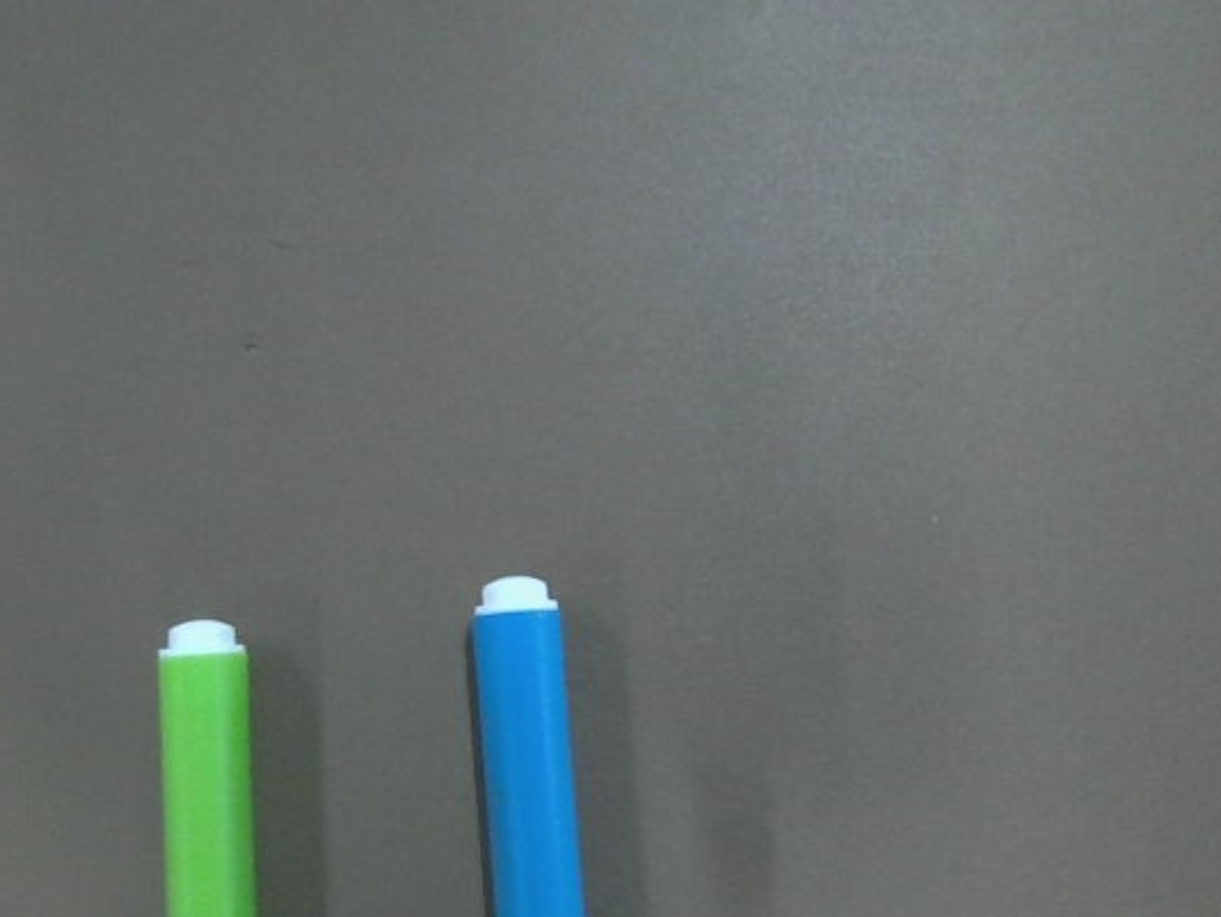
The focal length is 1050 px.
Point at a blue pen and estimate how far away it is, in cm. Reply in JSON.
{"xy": [515, 627], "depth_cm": 18.5}
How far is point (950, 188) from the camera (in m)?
0.205
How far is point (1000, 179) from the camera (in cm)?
20.5
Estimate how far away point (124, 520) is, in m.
0.206
